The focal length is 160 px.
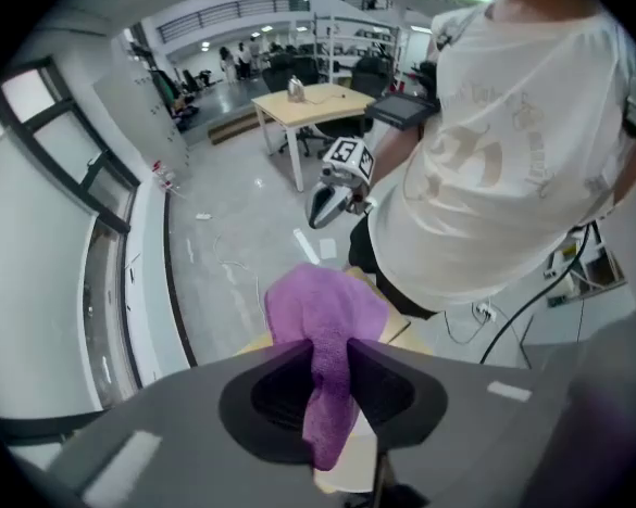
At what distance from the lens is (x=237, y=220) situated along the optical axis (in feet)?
5.152

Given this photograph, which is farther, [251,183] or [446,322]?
[251,183]

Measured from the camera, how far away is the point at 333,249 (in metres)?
1.390

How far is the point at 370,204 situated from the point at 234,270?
1.325 metres

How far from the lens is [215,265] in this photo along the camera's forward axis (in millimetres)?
1387

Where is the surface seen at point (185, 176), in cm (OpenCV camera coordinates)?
(-202.5, -118.5, 199.8)

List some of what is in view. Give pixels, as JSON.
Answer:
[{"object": "cloth", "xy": [326, 351]}]

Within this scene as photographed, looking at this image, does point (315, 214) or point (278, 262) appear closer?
point (315, 214)

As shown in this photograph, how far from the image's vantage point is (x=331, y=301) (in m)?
0.104

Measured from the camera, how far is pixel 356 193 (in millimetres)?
332

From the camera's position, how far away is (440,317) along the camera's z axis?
111.3 cm

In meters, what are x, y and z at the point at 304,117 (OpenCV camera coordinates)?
(-0.107, -1.006, 1.009)

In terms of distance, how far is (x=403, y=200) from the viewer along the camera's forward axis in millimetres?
303

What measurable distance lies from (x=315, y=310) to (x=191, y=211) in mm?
2258

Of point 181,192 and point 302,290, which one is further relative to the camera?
point 181,192

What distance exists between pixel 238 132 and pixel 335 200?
126.38 inches

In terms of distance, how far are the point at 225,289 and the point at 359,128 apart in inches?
77.42

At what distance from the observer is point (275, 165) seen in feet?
6.209
